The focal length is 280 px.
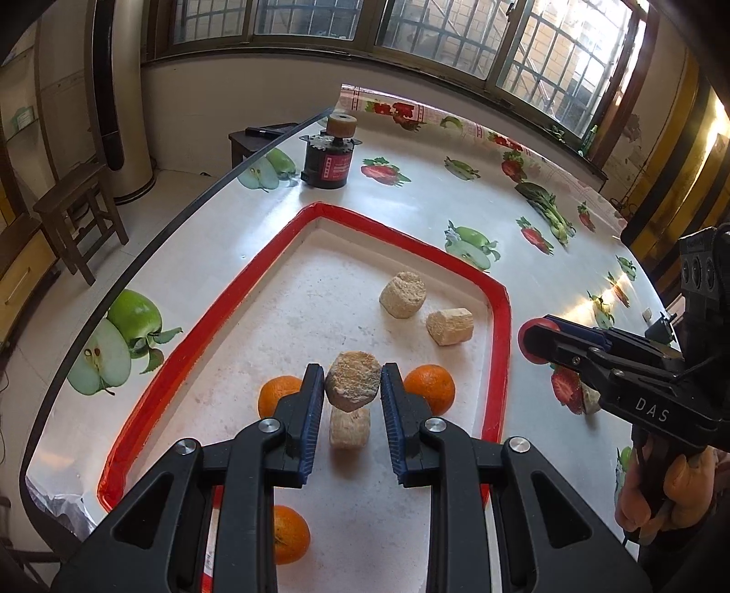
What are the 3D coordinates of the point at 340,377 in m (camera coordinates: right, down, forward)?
(-0.004, 0.032, 0.112)

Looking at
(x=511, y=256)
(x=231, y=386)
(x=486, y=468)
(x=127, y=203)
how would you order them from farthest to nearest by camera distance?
(x=127, y=203) > (x=511, y=256) > (x=231, y=386) > (x=486, y=468)

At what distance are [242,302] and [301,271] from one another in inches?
2.45

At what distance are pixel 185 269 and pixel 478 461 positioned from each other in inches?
9.17

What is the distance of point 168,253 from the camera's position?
0.649ft

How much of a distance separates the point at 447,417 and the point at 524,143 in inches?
55.20

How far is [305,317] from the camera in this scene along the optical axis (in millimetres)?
210

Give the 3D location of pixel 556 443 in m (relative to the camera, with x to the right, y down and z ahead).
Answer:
(0.187, 0.131, 0.179)

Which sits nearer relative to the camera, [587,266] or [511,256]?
[511,256]

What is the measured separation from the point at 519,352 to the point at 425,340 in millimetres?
106

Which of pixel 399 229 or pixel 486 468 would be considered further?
pixel 399 229

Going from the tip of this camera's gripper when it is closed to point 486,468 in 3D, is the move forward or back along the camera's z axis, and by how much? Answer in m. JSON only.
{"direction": "back", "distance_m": 0.069}

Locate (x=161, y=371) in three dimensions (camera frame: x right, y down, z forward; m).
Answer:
(-0.109, 0.042, 0.132)

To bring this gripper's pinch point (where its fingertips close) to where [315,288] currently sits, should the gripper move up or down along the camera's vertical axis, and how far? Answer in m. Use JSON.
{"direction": "up", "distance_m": 0.043}

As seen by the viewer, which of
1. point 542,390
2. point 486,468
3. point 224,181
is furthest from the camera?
point 224,181

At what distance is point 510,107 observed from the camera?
89.4 cm

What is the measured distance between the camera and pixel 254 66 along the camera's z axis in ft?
3.249

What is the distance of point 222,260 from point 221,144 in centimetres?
159.5

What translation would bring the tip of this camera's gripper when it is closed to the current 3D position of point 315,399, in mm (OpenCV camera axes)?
(-12, 1, -35)

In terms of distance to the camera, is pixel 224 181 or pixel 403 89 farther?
pixel 403 89

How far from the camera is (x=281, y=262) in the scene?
0.235 metres

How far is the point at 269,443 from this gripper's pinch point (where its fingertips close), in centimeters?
6.4

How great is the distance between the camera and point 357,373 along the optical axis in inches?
4.53

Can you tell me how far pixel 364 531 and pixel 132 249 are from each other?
1.564 m

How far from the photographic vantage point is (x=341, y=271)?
0.245m

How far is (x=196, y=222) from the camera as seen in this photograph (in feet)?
0.735

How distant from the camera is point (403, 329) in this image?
0.220 m
